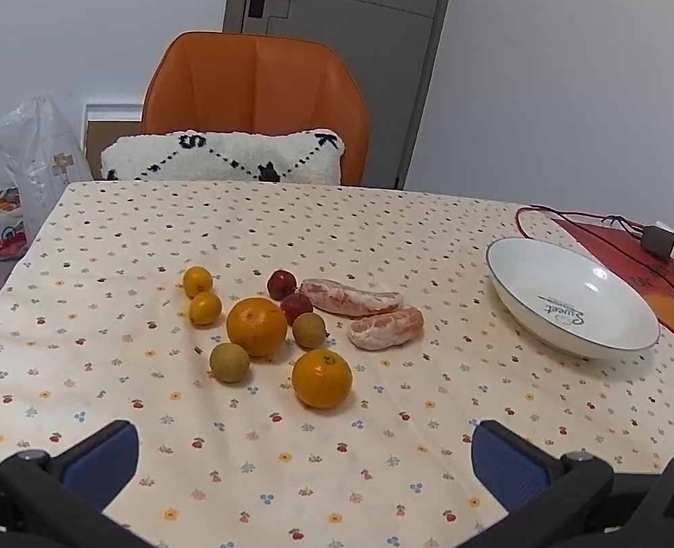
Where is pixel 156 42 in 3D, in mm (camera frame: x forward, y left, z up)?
(1668, 660, 878)

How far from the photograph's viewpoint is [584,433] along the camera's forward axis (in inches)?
13.65

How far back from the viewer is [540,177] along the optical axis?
57.66 inches

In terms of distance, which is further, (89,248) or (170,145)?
(170,145)

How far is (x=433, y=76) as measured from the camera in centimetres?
203.8

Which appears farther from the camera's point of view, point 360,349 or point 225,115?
point 225,115

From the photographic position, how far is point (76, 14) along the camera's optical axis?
150.0cm

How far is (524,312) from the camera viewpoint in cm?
42.7

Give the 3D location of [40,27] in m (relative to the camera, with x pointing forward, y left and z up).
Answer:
(1.471, 1.073, 0.935)

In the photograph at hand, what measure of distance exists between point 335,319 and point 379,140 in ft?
6.124

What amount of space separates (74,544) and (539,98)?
165.2 cm

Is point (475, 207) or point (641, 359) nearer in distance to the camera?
point (641, 359)

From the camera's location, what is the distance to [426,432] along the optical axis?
324 millimetres

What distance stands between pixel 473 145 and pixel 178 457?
174.4 centimetres

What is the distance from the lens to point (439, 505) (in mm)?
269

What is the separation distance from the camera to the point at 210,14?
167.8cm

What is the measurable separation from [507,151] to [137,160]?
1.244 m
